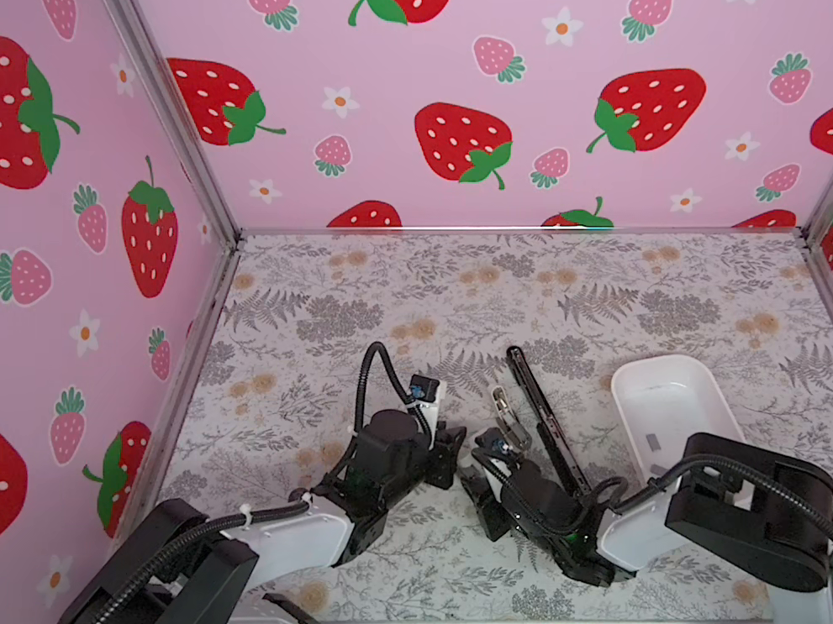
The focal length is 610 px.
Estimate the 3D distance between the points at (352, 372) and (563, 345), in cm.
36.3
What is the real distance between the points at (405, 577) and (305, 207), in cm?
73.0
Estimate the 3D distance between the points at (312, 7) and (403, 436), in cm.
66.2
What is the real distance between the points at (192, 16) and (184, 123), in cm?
18.6
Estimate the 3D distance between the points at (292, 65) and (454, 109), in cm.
27.3
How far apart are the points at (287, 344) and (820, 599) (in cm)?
85.3
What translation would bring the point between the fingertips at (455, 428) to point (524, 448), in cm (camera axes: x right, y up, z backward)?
10.5, -3.9, -4.2
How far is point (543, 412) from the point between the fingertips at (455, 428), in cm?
14.7
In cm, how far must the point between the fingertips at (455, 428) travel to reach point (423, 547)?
16.8
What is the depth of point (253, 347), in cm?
106.6
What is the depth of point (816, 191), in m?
1.208
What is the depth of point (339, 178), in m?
1.181
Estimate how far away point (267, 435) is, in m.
0.964
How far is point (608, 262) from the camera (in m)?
1.190
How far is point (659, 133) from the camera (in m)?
1.108
